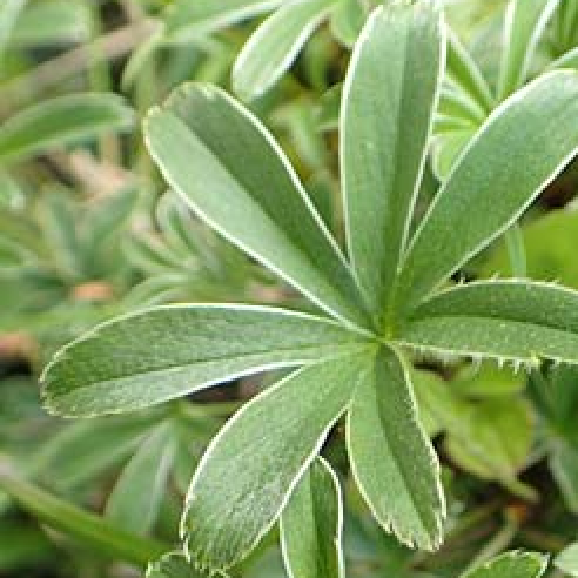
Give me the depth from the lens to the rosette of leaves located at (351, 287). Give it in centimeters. The rosette of leaves located at (351, 287) appears at a camera distance of 17.0 centimeters.
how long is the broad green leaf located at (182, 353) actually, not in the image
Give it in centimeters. At its longest, the broad green leaf located at (182, 353) measures roughly 2.4 centimeters.
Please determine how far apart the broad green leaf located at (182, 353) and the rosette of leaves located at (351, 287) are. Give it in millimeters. Straight-line distance, the broad green leaf located at (182, 353) to the rosette of leaves located at (351, 287): 15 millimeters.
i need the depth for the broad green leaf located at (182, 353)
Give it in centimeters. From the lens, the broad green leaf located at (182, 353) is about 16.4 centimeters away.
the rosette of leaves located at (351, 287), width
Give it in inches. The rosette of leaves located at (351, 287) is approximately 1.7 inches in width.
